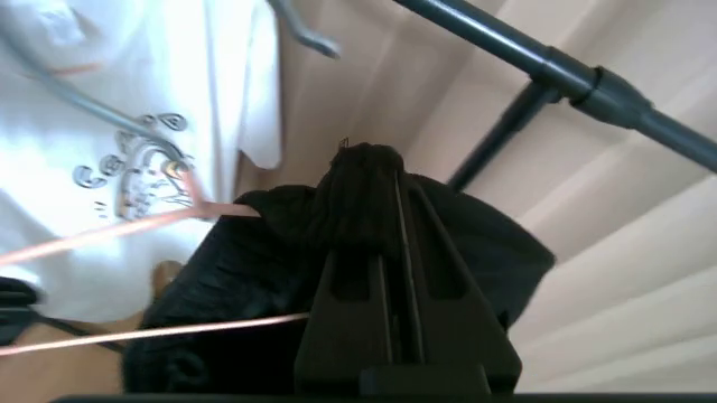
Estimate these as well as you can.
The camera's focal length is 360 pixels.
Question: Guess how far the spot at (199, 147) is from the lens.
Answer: 57.1 centimeters

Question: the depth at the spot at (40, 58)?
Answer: 38.8 centimeters

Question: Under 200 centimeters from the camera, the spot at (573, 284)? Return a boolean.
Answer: True

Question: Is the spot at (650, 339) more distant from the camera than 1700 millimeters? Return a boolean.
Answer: False

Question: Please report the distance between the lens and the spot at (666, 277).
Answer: 67.0 centimeters

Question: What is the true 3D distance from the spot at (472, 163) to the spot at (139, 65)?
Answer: 42.3 centimeters

